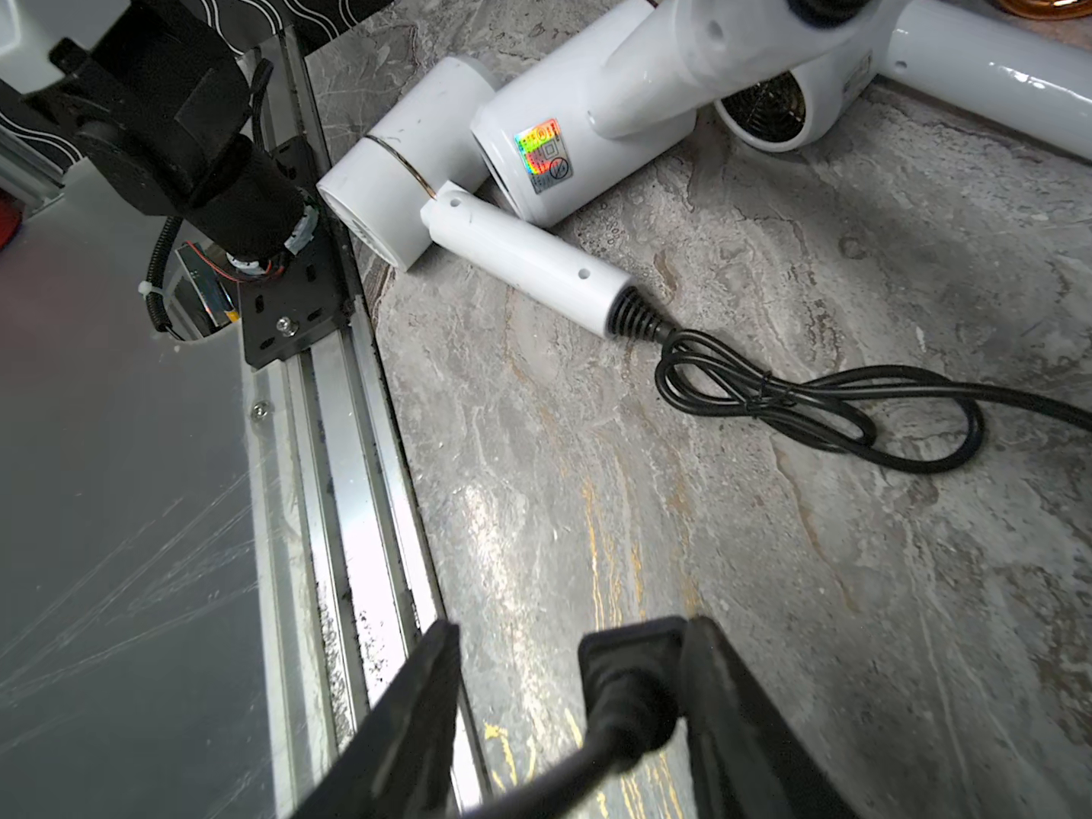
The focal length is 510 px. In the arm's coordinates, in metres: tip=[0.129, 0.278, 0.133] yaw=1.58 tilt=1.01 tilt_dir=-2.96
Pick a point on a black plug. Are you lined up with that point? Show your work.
Black plug: pixel (629, 669)
Spot straight below the gripper: (582, 650)
Offset right in the image ≈ 0.009 m
Offset up in the image ≈ -0.002 m
Image right, in the arm's axes = (cos(yaw), sin(yaw)) = (cos(1.58), sin(1.58)) = (-0.009, 1.000)
Image up, in the arm's axes = (-sin(yaw), cos(yaw)) = (-1.000, -0.009)
Move = offset right × image right + offset up × image up = 0.009 × (-0.009, 1.000) + (-0.002) × (-1.000, -0.009) = (0.002, 0.009) m
New position = tip + move = (0.129, 0.278) + (0.002, 0.009) = (0.131, 0.287) m
Length of the move = √(0.002² + 0.009²) = 0.009 m
Lined up (within 0.02 m)? 0.009 < 0.02, so yes
